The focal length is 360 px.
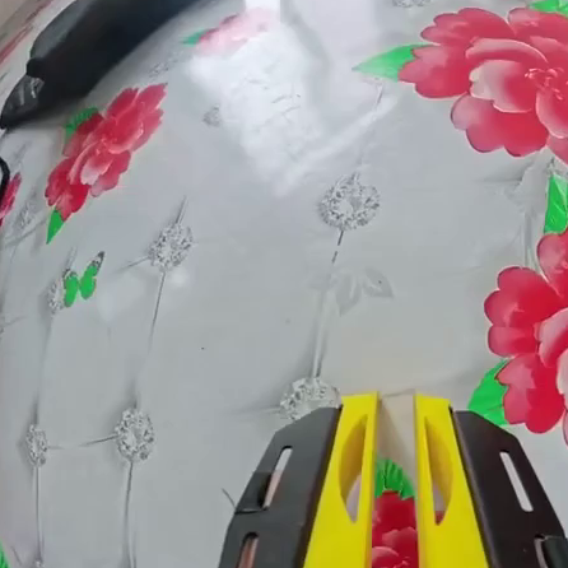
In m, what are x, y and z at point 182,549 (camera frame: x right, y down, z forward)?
(-0.070, 0.142, 0.170)

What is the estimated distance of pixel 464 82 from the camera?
8.11 inches

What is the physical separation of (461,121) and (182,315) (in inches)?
7.75

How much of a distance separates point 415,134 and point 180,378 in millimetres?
192

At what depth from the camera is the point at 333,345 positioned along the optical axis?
0.174 m

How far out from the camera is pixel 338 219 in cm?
19.6

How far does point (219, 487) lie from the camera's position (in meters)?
0.173

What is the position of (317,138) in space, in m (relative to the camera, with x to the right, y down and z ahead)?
(0.016, -0.090, 0.222)

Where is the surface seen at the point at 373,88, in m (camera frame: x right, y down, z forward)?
(0.048, -0.132, 0.225)

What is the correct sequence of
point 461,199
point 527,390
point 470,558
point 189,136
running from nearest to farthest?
1. point 470,558
2. point 527,390
3. point 461,199
4. point 189,136

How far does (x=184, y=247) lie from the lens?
8.99 inches

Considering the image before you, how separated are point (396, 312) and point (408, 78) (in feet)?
0.537

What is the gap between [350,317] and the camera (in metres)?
0.176

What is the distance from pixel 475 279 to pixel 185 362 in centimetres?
16.1

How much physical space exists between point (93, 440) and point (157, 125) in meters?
0.232

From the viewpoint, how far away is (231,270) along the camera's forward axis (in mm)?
210

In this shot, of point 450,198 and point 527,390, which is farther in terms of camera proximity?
point 450,198

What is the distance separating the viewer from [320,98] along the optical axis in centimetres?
23.5

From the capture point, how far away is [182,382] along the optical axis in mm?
199

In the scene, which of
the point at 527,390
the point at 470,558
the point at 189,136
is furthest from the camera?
the point at 189,136

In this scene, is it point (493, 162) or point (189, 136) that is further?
point (189, 136)

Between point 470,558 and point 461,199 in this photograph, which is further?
point 461,199

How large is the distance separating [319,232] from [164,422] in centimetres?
13.5
